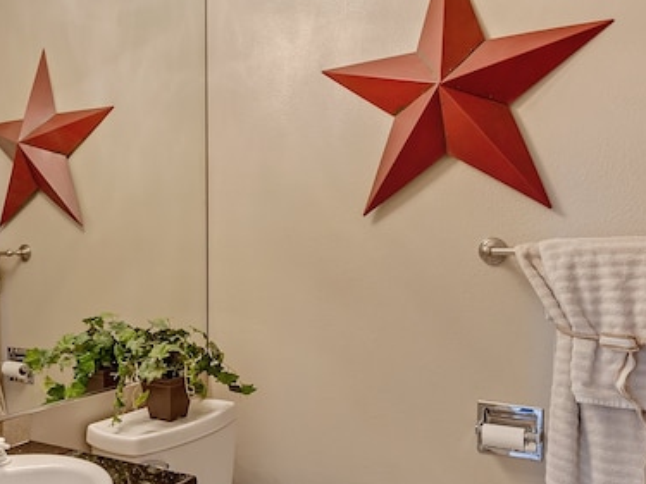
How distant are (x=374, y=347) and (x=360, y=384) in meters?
0.12

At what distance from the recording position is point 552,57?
1.65 metres

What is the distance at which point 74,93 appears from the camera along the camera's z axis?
1756mm

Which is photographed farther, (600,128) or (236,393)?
(236,393)

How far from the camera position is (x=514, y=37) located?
1.69 m

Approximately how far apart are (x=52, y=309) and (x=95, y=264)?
0.74ft

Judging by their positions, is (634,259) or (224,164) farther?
(224,164)

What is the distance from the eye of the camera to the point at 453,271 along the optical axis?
5.65 feet

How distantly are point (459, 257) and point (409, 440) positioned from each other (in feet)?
1.79

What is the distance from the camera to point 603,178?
1.61 meters

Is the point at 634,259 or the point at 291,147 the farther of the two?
the point at 291,147

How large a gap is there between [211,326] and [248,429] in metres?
0.38

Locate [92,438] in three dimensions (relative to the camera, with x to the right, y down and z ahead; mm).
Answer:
(-597, 508, 1445)

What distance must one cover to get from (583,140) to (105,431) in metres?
1.42

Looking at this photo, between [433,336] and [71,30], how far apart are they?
1381 millimetres

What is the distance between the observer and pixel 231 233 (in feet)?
6.57

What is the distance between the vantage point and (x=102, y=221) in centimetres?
183

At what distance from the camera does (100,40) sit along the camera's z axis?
73.3 inches

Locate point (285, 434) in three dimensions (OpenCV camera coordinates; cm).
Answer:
(-12, 63, 190)

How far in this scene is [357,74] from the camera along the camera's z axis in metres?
1.83

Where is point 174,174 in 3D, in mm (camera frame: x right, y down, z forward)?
(-508, -228, 2022)
